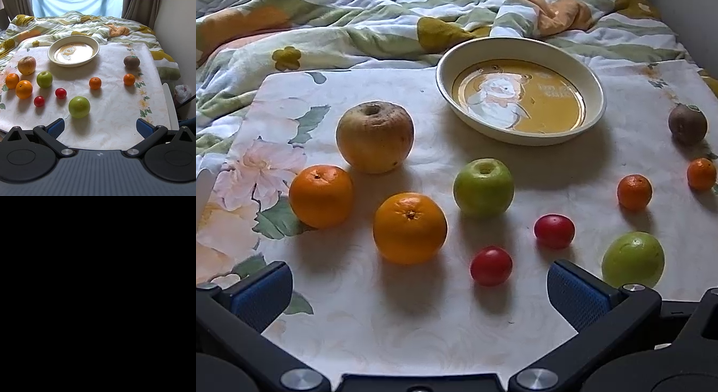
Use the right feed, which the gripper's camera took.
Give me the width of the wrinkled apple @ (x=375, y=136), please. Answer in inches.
Around 2.8 inches.
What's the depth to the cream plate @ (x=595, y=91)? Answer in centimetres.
Around 43.6 centimetres.
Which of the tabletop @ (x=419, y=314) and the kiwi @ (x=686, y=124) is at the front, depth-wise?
The tabletop.
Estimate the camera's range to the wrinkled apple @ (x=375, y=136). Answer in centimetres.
Around 34.5 centimetres.
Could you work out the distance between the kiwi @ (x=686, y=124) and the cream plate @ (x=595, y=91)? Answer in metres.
Around 0.121 metres.
